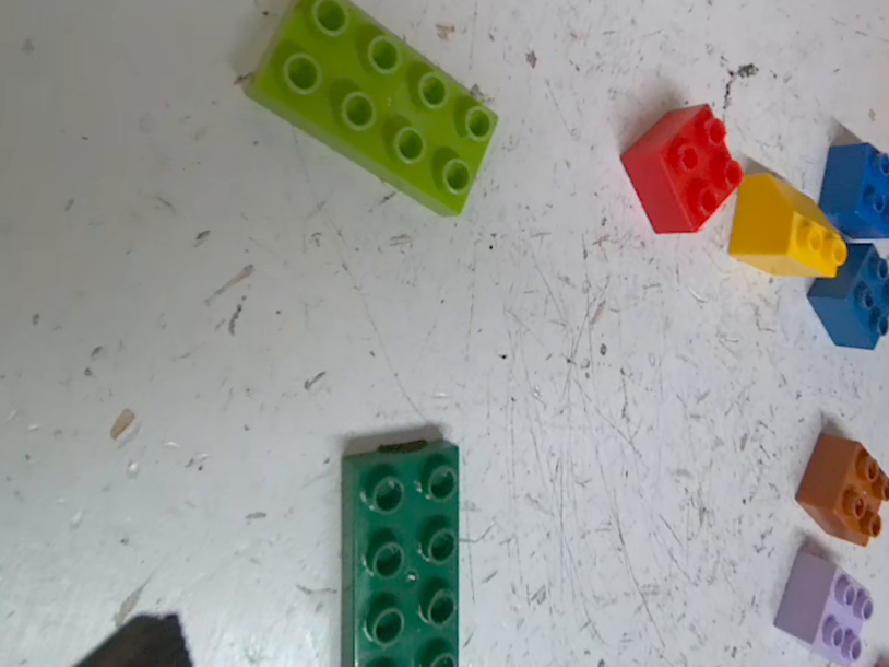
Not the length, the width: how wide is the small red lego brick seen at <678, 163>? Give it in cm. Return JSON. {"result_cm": 3.6}
